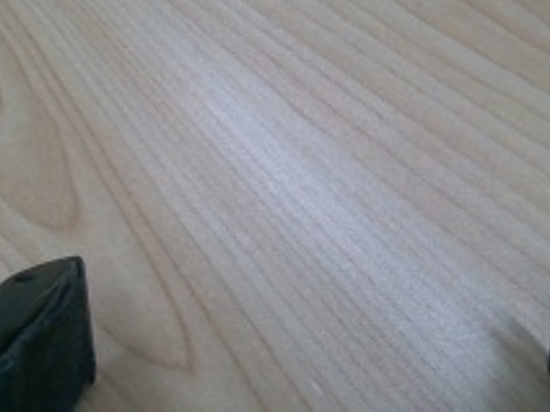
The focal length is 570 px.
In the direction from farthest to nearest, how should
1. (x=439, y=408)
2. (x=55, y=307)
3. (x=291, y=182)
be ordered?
1. (x=291, y=182)
2. (x=439, y=408)
3. (x=55, y=307)

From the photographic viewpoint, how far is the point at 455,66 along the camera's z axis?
14.0cm

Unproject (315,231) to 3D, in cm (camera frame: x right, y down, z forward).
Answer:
(0.8, 0.5, 11.4)

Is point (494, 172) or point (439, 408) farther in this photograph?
point (494, 172)

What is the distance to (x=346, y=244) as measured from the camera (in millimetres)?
113

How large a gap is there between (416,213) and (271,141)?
0.116ft

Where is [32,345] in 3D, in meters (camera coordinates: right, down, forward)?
(-0.029, 0.017, 0.066)

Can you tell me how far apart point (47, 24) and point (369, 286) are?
0.346ft

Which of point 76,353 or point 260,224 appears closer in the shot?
point 76,353

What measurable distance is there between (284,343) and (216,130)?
0.169 ft

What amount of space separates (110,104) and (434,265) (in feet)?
0.27

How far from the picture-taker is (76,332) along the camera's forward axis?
0.08 metres

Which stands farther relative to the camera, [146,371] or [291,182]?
[291,182]

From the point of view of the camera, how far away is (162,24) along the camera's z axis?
5.78 inches

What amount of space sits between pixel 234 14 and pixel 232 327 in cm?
8.5

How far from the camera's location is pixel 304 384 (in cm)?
9.8

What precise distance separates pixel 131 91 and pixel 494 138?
8.4 cm

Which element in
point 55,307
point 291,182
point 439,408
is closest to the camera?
point 55,307

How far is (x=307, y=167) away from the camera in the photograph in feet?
0.40

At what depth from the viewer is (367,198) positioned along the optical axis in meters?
0.12

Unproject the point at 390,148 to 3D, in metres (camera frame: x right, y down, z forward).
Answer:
(0.025, -0.012, 0.126)

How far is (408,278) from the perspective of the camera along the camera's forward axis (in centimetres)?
10.9

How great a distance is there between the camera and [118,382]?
3.83 inches
